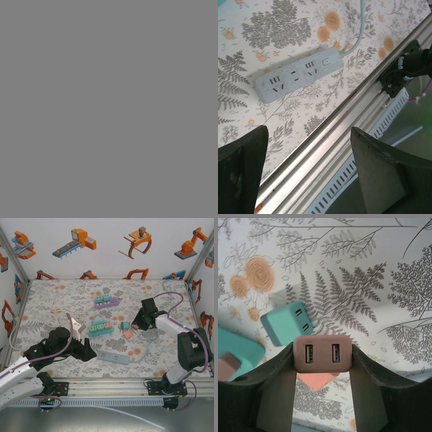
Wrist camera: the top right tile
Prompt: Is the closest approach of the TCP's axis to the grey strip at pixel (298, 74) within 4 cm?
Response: No.

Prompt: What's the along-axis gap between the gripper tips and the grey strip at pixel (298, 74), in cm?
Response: About 15 cm.

